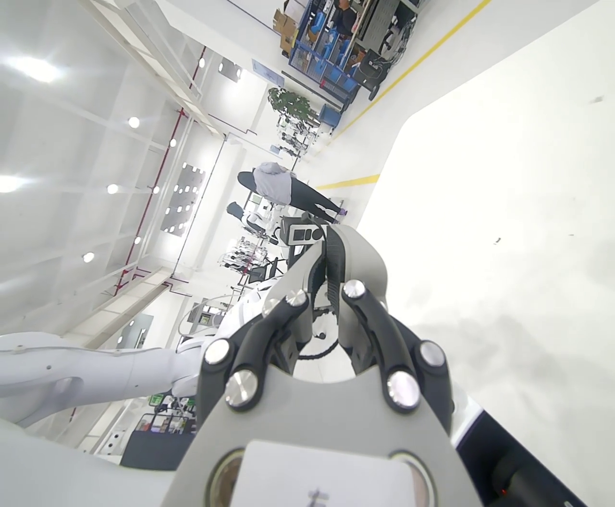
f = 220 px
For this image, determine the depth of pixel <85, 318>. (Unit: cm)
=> It's roughly 533.6 cm from the lens.
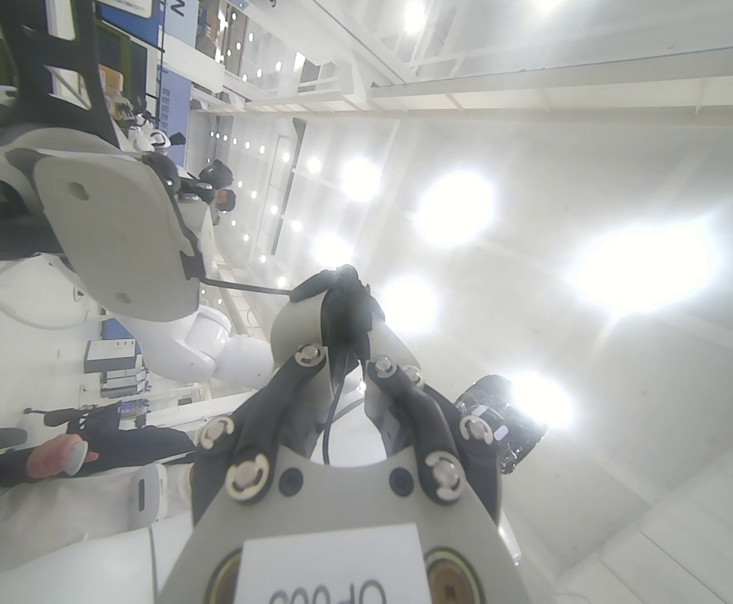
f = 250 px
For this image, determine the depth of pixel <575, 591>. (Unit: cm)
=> It's roughly 328.2 cm from the lens.
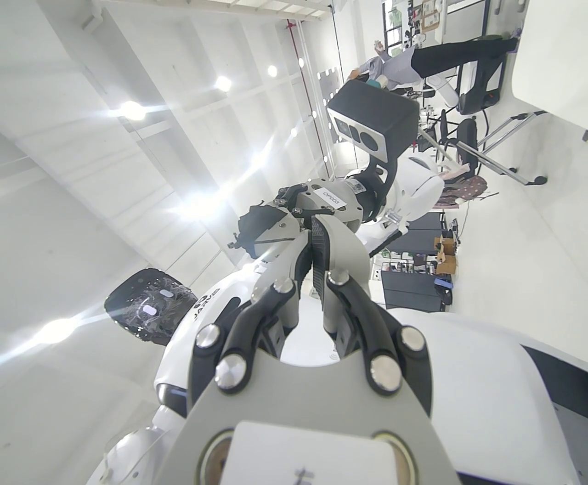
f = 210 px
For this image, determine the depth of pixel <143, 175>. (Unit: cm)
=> It's roughly 286.3 cm from the lens.
